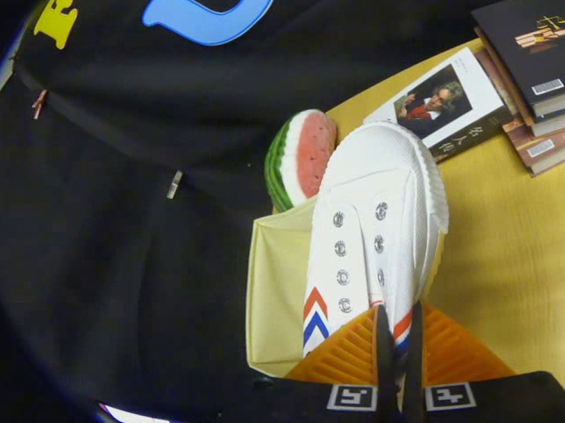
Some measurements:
Q: Please tell me the depth of the surface at [479, 299] as seen from the camera. No need to be exact.
A: about 0.30 metres
Q: ok so the surface at [180, 301] and the surface at [248, 0], which one is further away from the camera in this shot
A: the surface at [180, 301]
Q: The surface at [176, 215] and the surface at [248, 0]: distance? No need to be exact.
A: about 0.86 metres
Q: Estimate the distance between the camera and the surface at [518, 10]. No need to be exact.
A: about 0.23 metres
Q: What's the spatial distance between the surface at [518, 10] and the surface at [479, 299]? No need to be exact.
A: about 0.52 metres
Q: From the camera's point of view, how much farther is the surface at [176, 215] than the surface at [183, 99]? No need to be exact.
A: about 0.25 metres
